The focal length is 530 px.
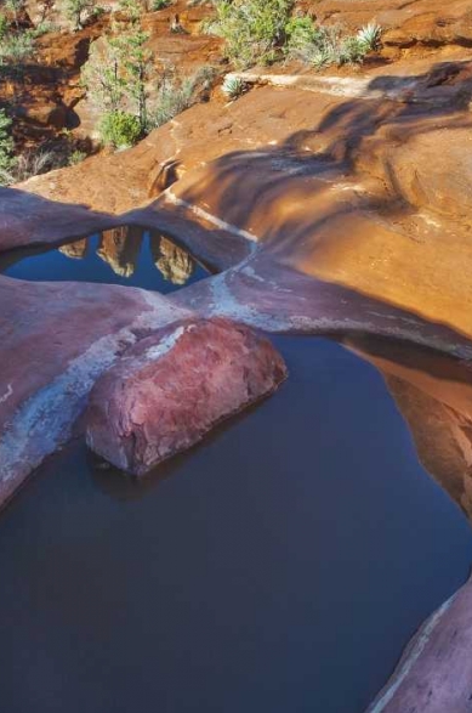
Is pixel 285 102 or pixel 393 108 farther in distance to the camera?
pixel 285 102

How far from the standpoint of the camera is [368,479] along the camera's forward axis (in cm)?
533

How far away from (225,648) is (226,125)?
13.4 metres

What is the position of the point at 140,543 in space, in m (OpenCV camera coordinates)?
(-0.79, 1.51, 4.86)

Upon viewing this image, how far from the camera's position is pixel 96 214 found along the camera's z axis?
44.5ft

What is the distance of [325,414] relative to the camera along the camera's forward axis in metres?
6.18

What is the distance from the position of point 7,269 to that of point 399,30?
11001 millimetres

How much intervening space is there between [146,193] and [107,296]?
318 inches

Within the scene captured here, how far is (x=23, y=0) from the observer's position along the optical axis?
1274 inches

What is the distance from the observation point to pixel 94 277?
1060cm

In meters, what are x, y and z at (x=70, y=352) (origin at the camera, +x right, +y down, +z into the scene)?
(-1.93, -0.10, 6.46)

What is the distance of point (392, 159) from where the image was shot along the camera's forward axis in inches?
346

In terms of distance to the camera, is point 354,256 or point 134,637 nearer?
point 134,637

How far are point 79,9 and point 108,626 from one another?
3602 centimetres

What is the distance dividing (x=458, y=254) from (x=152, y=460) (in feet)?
16.6

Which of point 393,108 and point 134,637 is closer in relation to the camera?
point 134,637

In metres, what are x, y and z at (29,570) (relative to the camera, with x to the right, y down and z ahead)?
(-1.64, 1.65, 4.75)

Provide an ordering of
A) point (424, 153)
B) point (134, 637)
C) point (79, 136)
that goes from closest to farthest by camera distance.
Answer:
point (134, 637) → point (424, 153) → point (79, 136)

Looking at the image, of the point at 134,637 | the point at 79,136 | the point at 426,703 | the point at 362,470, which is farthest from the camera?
the point at 79,136

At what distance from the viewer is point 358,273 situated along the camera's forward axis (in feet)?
26.5

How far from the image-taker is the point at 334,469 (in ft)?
18.0

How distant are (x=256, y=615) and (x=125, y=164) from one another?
14513 mm

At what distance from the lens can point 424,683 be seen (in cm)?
334
